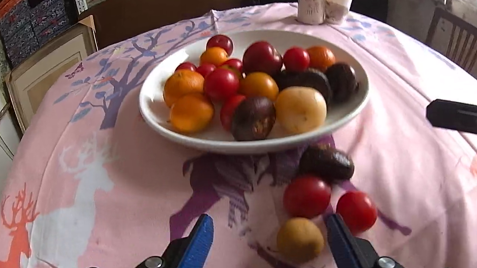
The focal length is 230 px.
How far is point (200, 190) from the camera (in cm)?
17.2
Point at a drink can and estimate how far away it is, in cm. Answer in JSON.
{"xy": [311, 6], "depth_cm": 42.3}
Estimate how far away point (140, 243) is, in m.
0.14
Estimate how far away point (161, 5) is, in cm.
84.0
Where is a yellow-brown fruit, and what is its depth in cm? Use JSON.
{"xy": [300, 239], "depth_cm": 12.6}
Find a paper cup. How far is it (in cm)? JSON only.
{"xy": [338, 6], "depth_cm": 42.5}
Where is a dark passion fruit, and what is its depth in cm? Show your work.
Location: (325, 161)
Opposite edges: (300, 157), (354, 170)
Span in pixels = sqrt((354 - 300)^2 + (170 - 157)^2) = 56 px
Actual span: about 4.0 cm
Distance from the camera = focal length * actual span / span in pixels = 230 * 4.0 / 56 = 16.4 cm
